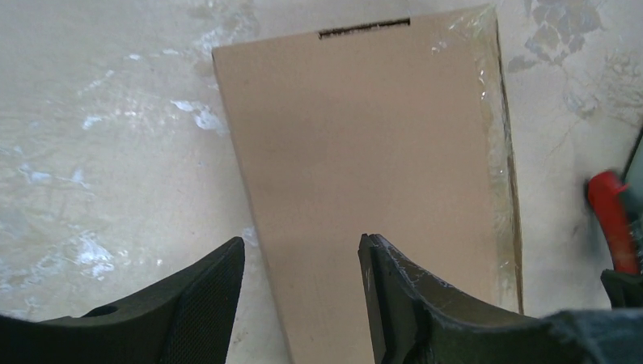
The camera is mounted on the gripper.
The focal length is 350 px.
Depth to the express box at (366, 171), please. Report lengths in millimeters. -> 218 millimeters.
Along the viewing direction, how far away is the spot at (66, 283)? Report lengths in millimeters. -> The depth is 240 millimeters.
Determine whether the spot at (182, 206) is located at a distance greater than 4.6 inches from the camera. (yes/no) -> yes
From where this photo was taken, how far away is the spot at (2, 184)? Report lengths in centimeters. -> Maybe 22.2 centimeters.
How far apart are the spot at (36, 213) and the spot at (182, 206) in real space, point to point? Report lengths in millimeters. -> Estimated: 90 millimeters.
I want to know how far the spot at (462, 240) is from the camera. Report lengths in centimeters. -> About 24.6 centimeters.
